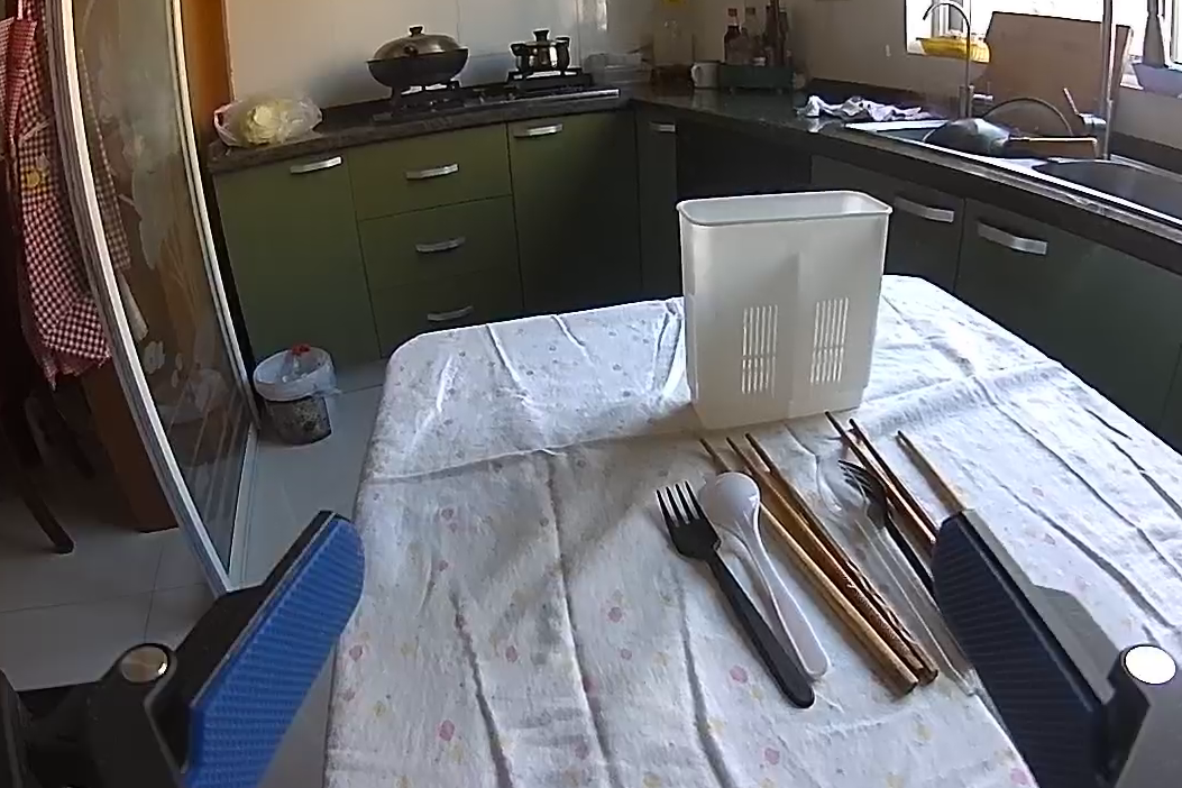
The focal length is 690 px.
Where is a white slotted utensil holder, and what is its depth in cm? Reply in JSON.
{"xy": [782, 312], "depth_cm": 47.4}
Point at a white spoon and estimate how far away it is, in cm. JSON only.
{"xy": [760, 559], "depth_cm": 37.6}
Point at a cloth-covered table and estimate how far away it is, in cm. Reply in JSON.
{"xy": [608, 716], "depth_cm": 28.2}
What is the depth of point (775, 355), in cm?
48.8
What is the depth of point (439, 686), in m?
0.298
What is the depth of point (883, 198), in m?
1.138
